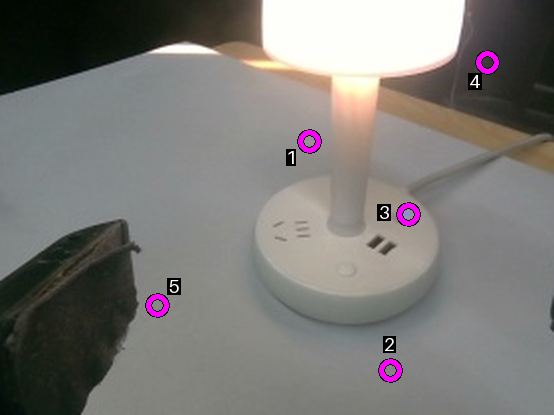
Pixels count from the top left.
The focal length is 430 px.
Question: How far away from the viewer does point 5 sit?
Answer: 10.5 inches.

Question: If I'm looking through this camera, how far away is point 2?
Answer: 8.9 inches.

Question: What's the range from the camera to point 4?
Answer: 79.5 inches.

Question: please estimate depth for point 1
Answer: 16.4 inches.

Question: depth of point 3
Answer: 10.9 inches.

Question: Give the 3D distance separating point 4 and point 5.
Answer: 86.6 inches.

